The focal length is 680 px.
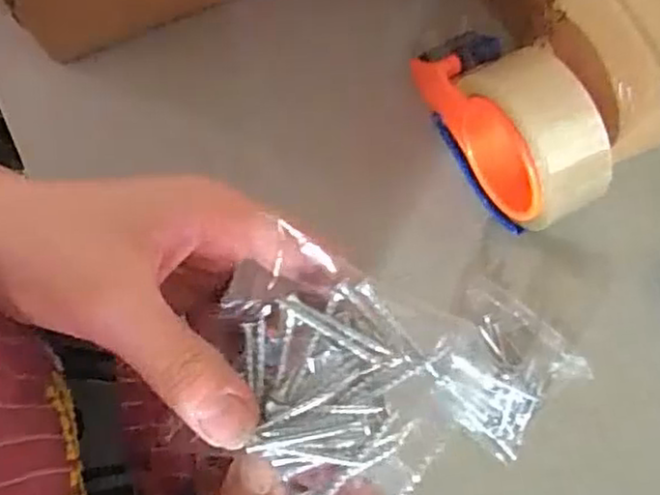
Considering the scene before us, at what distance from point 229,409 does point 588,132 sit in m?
0.260

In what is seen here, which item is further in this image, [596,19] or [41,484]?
[596,19]

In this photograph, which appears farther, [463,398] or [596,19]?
[463,398]

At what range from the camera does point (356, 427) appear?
0.705 feet

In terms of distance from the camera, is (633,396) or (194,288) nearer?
(194,288)

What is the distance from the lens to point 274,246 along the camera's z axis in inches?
9.12

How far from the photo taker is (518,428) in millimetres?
422

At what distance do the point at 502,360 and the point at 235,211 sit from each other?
25.0cm

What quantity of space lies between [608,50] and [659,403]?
223 mm

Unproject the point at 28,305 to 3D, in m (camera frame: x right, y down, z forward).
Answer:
(-0.092, 0.018, 0.208)

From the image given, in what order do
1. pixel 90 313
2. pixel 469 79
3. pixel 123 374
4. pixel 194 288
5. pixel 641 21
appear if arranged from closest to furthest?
pixel 90 313 → pixel 194 288 → pixel 123 374 → pixel 641 21 → pixel 469 79

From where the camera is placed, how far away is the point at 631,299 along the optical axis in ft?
1.461

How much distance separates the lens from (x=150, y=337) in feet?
0.682

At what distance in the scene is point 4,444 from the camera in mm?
200

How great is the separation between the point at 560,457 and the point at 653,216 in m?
0.170

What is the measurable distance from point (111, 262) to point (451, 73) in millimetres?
288

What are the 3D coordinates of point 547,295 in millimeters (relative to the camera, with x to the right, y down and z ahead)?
(144, 32, 449)

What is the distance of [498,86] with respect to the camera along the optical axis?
384mm

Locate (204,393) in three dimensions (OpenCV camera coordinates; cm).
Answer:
(-4.0, 4.6, 21.8)

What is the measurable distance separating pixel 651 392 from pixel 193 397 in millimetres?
334

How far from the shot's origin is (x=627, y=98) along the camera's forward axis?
382mm

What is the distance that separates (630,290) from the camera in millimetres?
446

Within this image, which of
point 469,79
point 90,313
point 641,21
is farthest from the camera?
point 469,79
